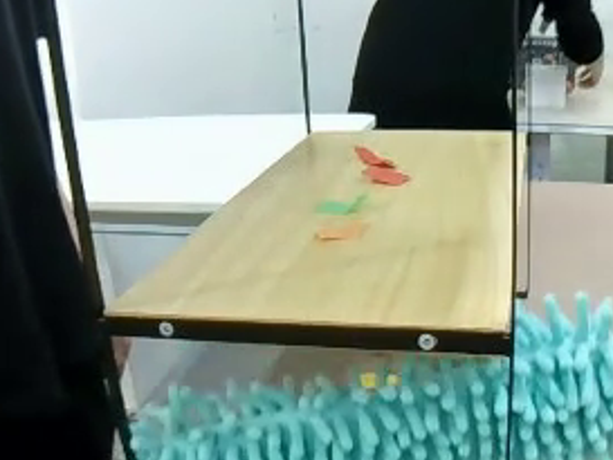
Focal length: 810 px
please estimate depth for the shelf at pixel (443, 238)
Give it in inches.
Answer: 18.0 inches.
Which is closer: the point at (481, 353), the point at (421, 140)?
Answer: The point at (481, 353).
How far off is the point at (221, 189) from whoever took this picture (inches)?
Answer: 50.7 inches.
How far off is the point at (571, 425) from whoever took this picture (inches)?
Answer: 13.9 inches.
